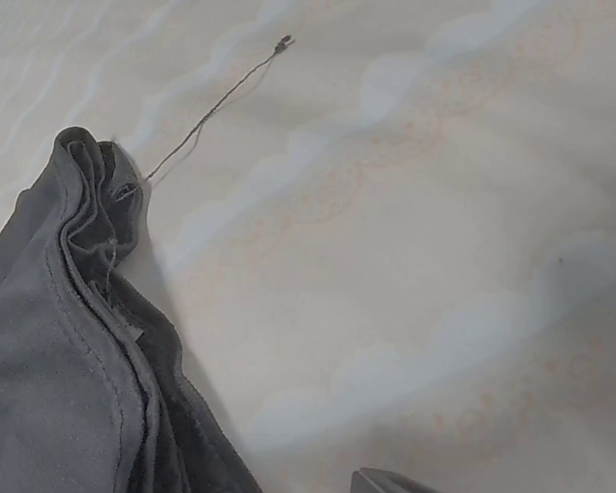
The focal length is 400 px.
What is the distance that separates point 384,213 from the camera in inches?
4.61

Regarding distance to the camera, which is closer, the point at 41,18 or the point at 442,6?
the point at 442,6

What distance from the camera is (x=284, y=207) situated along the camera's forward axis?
0.437 ft

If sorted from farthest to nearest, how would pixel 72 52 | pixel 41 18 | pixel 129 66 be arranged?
1. pixel 41 18
2. pixel 72 52
3. pixel 129 66

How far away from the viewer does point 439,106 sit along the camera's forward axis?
119 millimetres

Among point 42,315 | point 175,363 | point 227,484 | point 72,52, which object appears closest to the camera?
point 227,484

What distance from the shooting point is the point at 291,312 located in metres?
0.12

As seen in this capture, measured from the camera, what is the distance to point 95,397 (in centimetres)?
12.6

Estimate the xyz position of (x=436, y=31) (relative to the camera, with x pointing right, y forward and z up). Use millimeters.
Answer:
(44, 125, 67)

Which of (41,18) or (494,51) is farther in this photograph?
(41,18)

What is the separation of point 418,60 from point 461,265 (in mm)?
65

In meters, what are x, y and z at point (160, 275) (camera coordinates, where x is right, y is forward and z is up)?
(-0.056, 0.148, -0.011)

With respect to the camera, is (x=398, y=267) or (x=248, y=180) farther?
(x=248, y=180)

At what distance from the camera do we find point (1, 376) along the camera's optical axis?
0.499 feet

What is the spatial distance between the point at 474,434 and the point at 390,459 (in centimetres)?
2.1

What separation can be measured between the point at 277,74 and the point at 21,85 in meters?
0.32

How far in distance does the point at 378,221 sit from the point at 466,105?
0.04 metres

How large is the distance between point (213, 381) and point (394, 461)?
61 millimetres

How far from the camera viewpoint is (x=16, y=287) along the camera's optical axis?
0.511 feet

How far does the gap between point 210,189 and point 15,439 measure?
146 mm

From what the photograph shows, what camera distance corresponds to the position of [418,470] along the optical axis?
0.09 meters

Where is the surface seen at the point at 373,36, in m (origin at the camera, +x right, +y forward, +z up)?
(0.026, 0.136, 0.071)

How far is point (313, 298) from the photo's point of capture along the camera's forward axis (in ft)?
0.39
